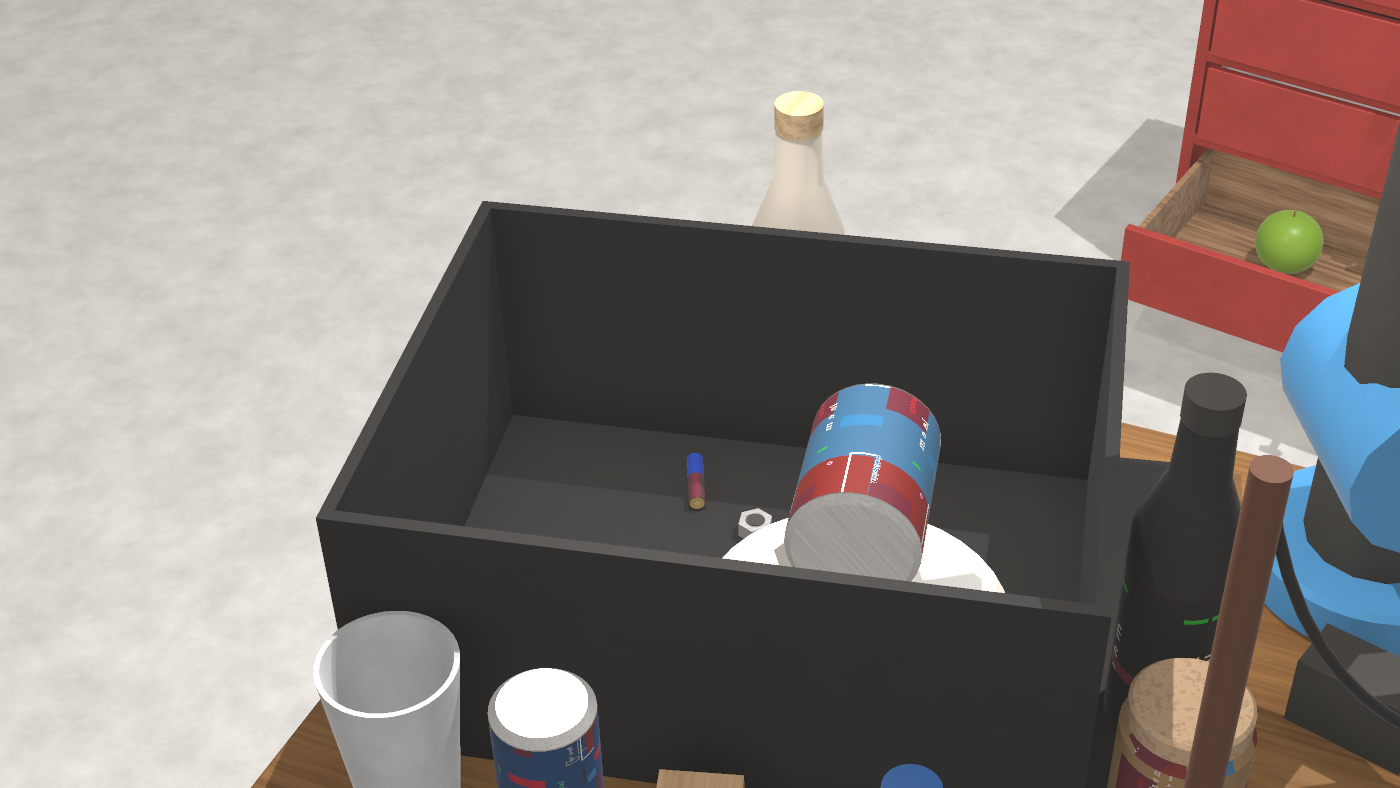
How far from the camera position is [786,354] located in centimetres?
123.5

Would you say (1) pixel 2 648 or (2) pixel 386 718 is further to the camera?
(1) pixel 2 648

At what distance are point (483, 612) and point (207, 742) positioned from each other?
1.19 metres

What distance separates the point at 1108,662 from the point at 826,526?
21.9 centimetres

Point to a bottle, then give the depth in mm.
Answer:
[1180,542], 988 mm

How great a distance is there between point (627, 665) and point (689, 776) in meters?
0.07

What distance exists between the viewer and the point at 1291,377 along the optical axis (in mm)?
1127

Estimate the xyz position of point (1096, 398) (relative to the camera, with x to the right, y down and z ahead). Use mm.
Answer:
(247, 3, 1208)

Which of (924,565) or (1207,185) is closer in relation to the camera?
(924,565)

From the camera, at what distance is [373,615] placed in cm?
101.3

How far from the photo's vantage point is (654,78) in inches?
125.70

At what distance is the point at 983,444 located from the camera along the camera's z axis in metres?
1.25

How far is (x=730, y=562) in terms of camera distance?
957mm

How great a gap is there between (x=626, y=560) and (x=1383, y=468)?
1.361ft

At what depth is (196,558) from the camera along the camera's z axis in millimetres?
2317

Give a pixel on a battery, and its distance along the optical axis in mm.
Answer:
[696,481], 1241 mm

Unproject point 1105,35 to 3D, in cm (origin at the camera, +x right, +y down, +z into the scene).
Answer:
(68.5, -60.6, 327.2)

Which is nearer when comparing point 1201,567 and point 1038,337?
point 1201,567

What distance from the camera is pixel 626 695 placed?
102.6 cm
